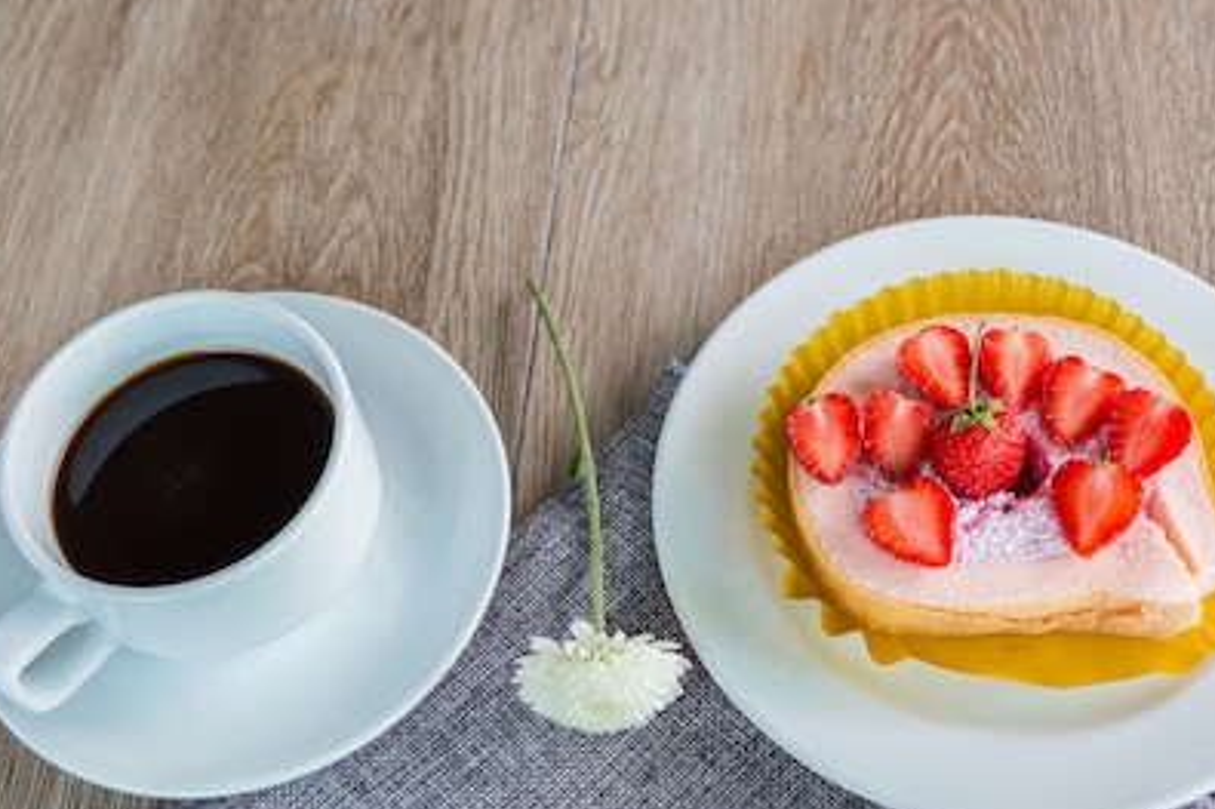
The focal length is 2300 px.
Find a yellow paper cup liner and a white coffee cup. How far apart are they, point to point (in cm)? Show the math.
Yellow paper cup liner: pixel (1013, 647), depth: about 56.7 cm
White coffee cup: pixel (189, 604), depth: about 52.2 cm
Gap across the image: about 19.5 cm
Depth gap = 56.7 - 52.2 = 4.5 cm
Distance = sqrt(gap across the image^2 + depth gap^2) = sqrt(19.5^2 + 4.5^2) = 20.0 cm
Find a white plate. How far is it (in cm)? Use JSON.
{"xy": [998, 718], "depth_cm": 56.0}
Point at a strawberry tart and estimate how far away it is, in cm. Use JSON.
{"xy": [1004, 484], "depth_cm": 57.1}
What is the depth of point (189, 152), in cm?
69.7
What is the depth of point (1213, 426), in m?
0.588
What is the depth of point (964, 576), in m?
0.562
